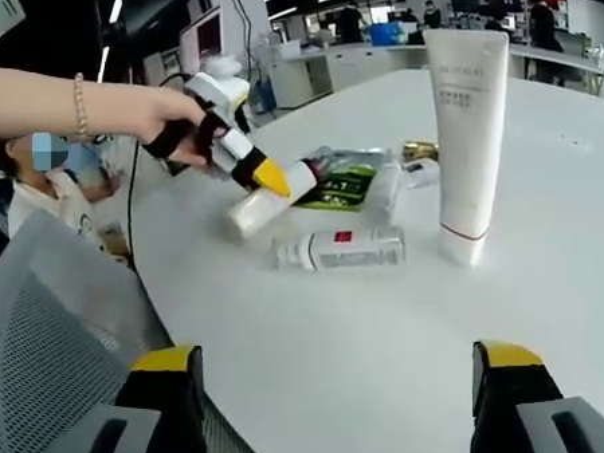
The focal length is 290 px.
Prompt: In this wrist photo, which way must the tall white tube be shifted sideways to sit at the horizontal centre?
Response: Left.

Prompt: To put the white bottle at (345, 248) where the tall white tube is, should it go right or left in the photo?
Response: Right.

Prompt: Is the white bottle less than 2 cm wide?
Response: No.

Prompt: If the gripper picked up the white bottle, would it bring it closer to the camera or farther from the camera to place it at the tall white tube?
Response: Closer.

